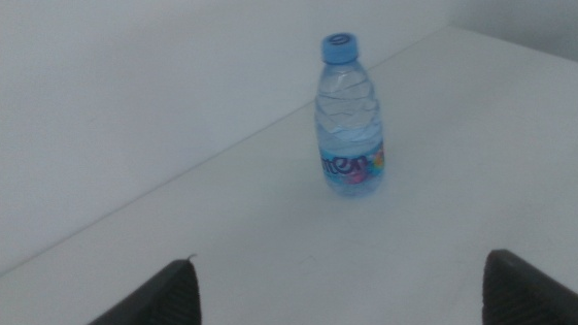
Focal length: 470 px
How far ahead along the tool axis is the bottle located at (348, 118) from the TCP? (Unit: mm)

Close to 310mm.

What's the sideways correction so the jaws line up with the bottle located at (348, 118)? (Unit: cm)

From here, 1.6cm to the right.

